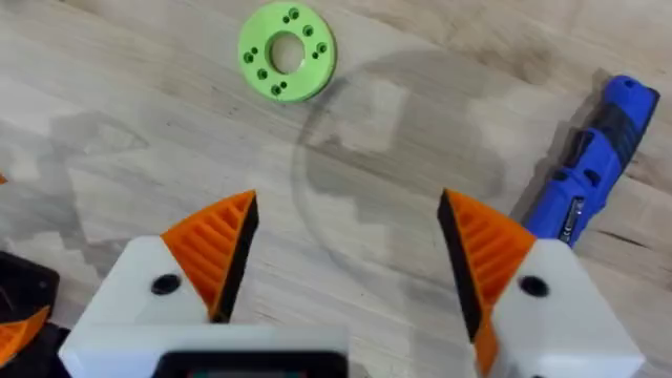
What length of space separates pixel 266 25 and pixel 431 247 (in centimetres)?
27.4

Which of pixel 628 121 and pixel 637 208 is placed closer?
pixel 628 121

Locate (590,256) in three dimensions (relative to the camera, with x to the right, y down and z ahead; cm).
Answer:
(26.1, 7.7, 40.1)

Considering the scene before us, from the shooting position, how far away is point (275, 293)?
0.435m

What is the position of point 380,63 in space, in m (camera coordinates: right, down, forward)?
(0.038, -0.115, 0.369)

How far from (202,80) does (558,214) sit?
0.364 metres

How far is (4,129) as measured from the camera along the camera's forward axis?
1.344 ft

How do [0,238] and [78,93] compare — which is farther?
[0,238]

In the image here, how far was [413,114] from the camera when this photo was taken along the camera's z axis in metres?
0.378

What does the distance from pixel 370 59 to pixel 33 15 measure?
1.102 feet

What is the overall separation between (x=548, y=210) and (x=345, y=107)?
0.214 m

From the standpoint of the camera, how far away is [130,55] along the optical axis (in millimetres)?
382

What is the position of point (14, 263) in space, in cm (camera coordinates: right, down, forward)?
(-37.2, 9.1, 43.7)

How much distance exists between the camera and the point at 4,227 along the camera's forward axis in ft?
1.436

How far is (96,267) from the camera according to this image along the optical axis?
1.456 ft

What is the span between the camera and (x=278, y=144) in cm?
39.4

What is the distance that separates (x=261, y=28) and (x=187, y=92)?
0.341ft

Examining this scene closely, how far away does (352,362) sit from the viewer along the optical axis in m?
0.450

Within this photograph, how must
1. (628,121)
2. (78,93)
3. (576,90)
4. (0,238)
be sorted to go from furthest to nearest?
(0,238) → (78,93) → (576,90) → (628,121)

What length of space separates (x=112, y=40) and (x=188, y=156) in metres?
0.134

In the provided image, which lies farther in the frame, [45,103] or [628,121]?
[45,103]

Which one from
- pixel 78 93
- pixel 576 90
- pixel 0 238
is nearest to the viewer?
pixel 576 90

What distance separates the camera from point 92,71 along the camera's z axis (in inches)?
15.32
